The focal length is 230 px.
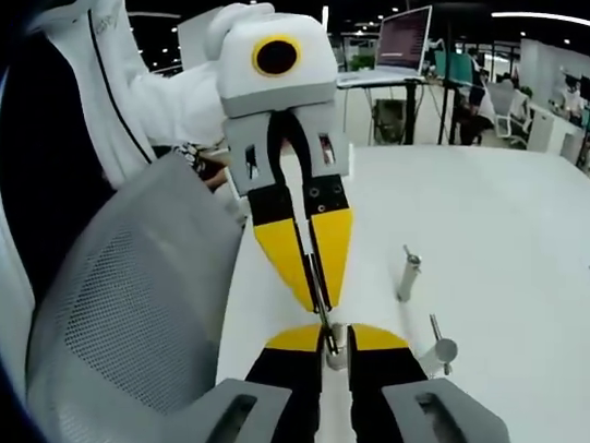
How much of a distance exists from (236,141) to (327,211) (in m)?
0.07

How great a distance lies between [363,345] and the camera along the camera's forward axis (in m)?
0.08

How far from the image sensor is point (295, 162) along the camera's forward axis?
1.727ft

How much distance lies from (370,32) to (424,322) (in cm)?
560.5

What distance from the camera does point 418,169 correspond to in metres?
0.43

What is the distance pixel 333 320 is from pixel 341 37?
5509 mm

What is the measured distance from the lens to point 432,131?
1.72 meters

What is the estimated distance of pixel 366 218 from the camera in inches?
13.12

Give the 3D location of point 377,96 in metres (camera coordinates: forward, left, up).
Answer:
(1.620, -0.654, 1.041)

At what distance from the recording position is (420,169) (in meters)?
0.43

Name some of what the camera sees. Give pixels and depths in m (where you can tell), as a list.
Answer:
- grey mesh-backed chair [124, 318]
- tall stand [408, 278]: 0.193 m

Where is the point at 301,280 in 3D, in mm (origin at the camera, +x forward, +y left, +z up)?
(105, -3, -28)

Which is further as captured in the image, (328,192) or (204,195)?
(204,195)

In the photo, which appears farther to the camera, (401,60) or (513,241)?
(401,60)

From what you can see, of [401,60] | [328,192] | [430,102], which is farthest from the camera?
[430,102]

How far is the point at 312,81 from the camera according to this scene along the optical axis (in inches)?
4.75

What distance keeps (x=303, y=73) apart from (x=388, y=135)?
2670 millimetres

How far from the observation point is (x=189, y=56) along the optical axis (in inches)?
126.18
